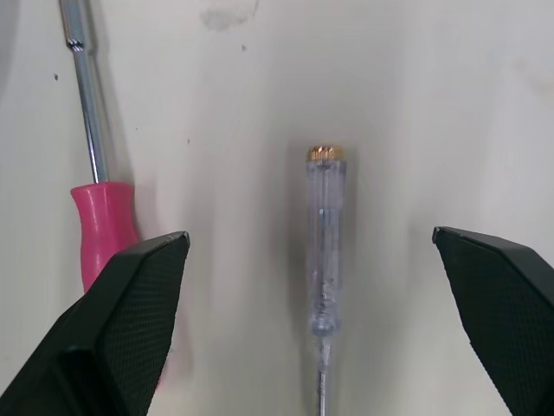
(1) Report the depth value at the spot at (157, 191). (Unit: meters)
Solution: 0.141 m
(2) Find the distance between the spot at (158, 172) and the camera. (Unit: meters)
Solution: 0.141 m
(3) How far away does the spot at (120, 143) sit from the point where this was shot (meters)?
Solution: 0.141 m
